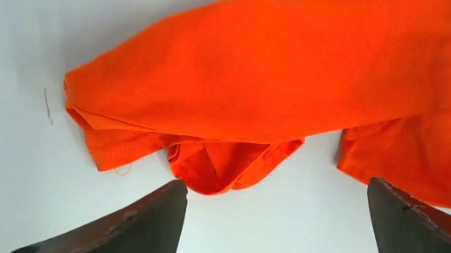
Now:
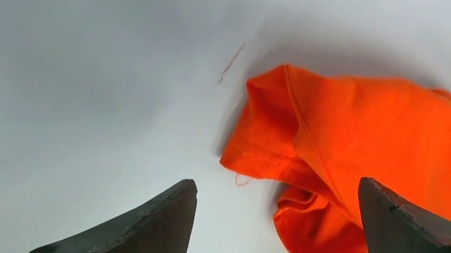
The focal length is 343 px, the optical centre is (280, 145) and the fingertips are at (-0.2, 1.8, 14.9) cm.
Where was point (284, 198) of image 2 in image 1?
[168, 159]
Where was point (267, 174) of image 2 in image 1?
[137, 154]
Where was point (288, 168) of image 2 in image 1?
[155, 139]
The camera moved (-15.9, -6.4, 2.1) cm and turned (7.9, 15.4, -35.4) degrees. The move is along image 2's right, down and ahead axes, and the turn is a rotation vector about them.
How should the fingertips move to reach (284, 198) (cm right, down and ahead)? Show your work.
Same point in image 1: (168, 159)
Lens distortion: small
Corrected for the turn = (168, 159) rotated by (-7.9, -15.4, 35.4) degrees = (59, 101)
Shift in x = 59 − 284 = -225 px
Pixels from centre = 59 − 280 = -221 px
Depth = (focal length × move right − pixels from centre × move ahead) / shift = (343 × (-15.9) − (-221) × 2.1) / (-225) = (-5453.7 − (-464.1)) / (-225) = -4989.6 / (-225) = 22.2 cm
Right of the camera = (x − centre x) × depth / focal length = (284 − 280) × 22.2 / 343 = 0.3 cm
Down from the camera = (y − centre y) × depth / focal length = (198 − 145) × 22.2 / 343 = 3.4 cm
Offset = (right, down, depth) − fingertips = (0.3, 3.4, 22.2) − (-0.2, 1.8, 14.9) = (0.5, 1.6, 7.3) cm
Would the fingertips close on that exact spot? no
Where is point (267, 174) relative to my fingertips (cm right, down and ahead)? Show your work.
Same point in image 1: (137, 154)
Lens distortion: small
Corrected for the turn = (137, 154) rotated by (-7.9, -15.4, 35.4) degrees = (30, 75)
Shift in x = 30 − 267 = -237 px
Pixels from centre = 30 − 280 = -250 px
Depth = (focal length × move right − pixels from centre × move ahead) / shift = (343 × (-15.9) − (-250) × 2.1) / (-237) = (-5453.7 − (-525)) / (-237) = -4928.7 / (-237) = 20.8 cm
Right of the camera = (x − centre x) × depth / focal length = (267 − 280) × 20.8 / 343 = -0.8 cm
Down from the camera = (y − centre y) × depth / focal length = (174 − 145) × 20.8 / 343 = 1.8 cm
Offset = (right, down, depth) − fingertips = (-0.8, 1.8, 20.8) − (-0.2, 1.8, 14.9) = (-0.6, 0.0, 5.9) cm
Would the fingertips close on that exact spot? no
